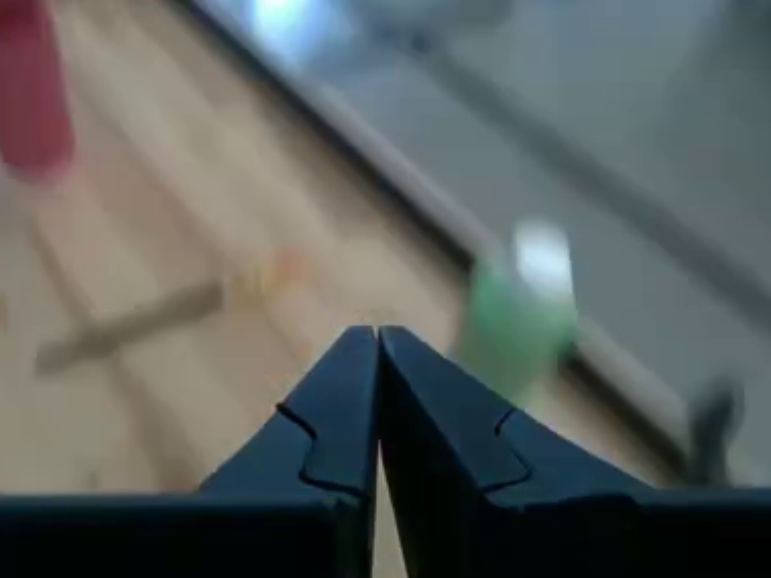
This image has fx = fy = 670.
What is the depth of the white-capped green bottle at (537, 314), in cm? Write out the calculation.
Physical size ≈ 4.9 cm
Opposite edges: (470, 298), (577, 324)
Apparent size = √((577 - 470)² + (324 - 298)²) = 110 px
Depth = focal length · physical size / apparent size = 670 · 4.9 / 110 = 29.8 cm
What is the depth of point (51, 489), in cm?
37.1
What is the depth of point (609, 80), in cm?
209.0
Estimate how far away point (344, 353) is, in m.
0.10
